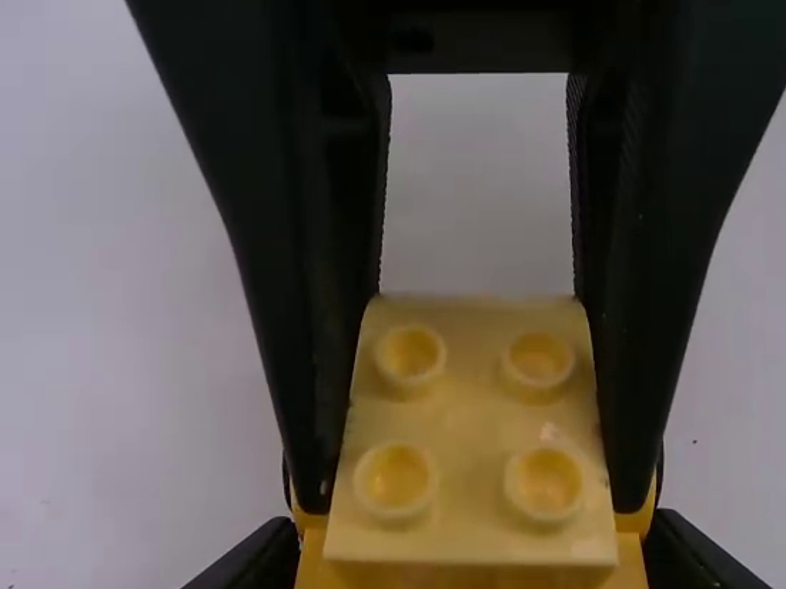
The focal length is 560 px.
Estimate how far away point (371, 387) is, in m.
0.08
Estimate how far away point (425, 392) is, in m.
0.07
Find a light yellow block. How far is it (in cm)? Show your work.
Position in the image: (451, 516)
Edges: (342, 447), (600, 449)
Size in pixels = sqrt((600 - 342)^2 + (449 - 447)^2) = 258 px
Physical size: about 3.3 cm
Depth = focal length * physical size / size in pixels = 560 * 3.3 / 258 = 7.2 cm
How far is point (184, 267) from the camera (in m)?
0.15
